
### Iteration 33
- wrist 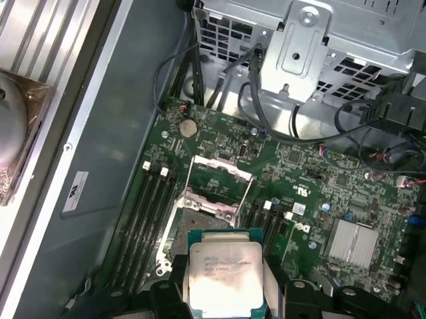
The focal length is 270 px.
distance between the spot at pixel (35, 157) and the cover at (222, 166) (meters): 0.233
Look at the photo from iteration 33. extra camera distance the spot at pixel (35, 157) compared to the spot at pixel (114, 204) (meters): 0.055

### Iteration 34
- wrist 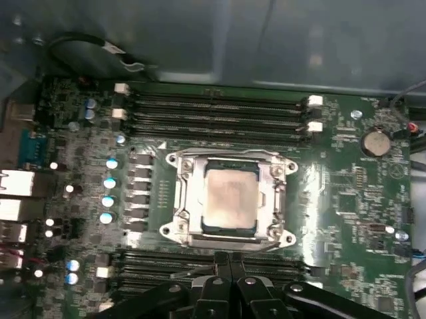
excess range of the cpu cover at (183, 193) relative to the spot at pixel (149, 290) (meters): 0.103
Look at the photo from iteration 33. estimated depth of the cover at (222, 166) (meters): 0.296
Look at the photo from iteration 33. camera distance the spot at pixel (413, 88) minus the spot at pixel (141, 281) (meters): -0.065
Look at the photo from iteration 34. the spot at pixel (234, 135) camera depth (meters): 0.210
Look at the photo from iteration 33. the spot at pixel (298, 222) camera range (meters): 0.290
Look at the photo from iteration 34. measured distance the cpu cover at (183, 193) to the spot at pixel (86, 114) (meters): 0.097
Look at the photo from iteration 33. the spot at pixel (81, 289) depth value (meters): 0.263
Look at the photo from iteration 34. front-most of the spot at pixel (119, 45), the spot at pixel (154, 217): spot at pixel (119, 45)
